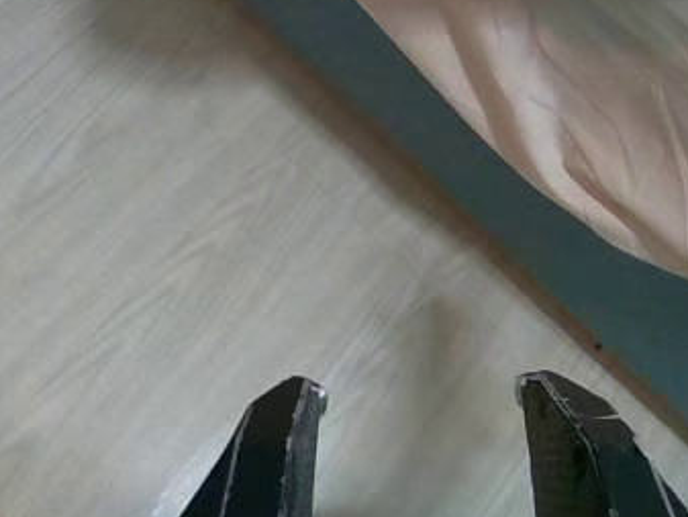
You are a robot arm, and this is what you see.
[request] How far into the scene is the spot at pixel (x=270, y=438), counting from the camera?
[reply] approximately 92 mm
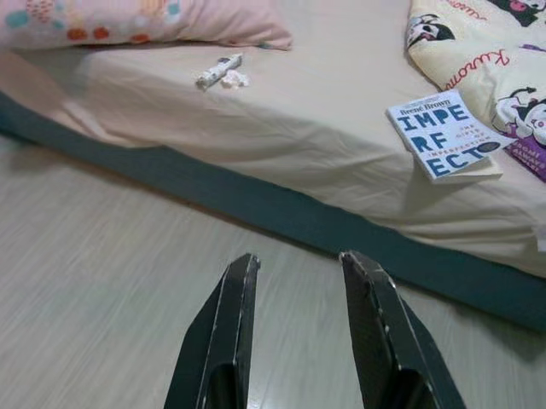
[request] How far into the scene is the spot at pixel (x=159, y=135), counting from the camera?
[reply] approximately 816 mm
